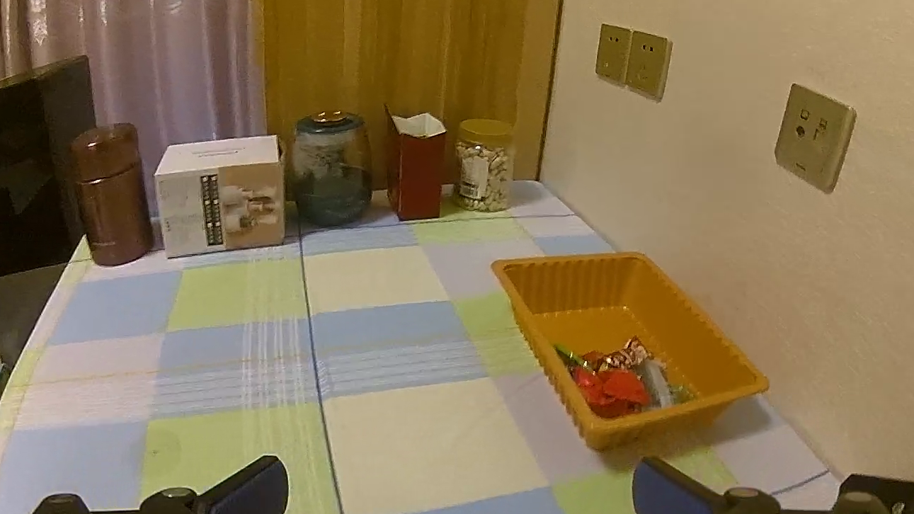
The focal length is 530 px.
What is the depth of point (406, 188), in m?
0.796
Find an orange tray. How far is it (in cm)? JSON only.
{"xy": [583, 304], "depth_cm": 65.9}
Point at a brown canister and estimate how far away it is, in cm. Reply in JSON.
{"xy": [107, 157], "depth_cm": 59.4}
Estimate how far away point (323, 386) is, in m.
0.524
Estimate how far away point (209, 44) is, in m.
1.290
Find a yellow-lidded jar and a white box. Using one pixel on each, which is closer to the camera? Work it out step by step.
Yellow-lidded jar: at (484, 148), depth ≈ 81.6 cm
White box: at (221, 196), depth ≈ 67.7 cm
Compare the depths: 67.7 < 81.6
Closer to the camera: white box
